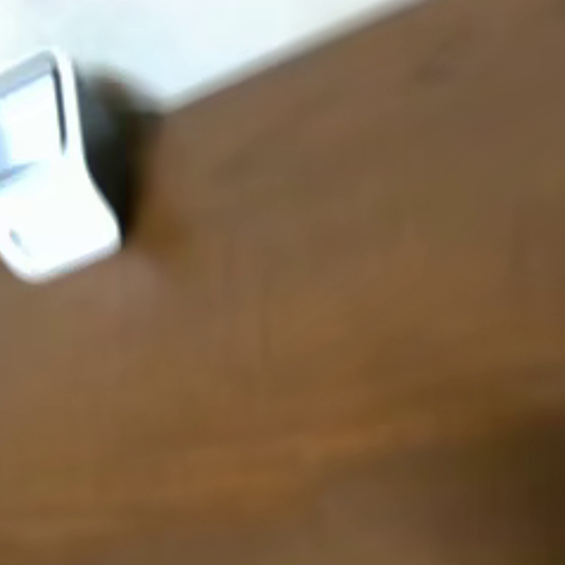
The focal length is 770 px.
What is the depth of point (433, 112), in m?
0.441
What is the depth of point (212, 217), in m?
0.480
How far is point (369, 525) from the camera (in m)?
0.327
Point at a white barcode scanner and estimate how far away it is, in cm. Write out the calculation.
Location: (53, 136)
Edges: (52, 51), (52, 276)
Size in the image = 276 - 51 = 225 px
Physical size ~ 14.5 cm
Depth = focal length * physical size / size in the image = 770 * 14.5 / 225 = 49.6 cm
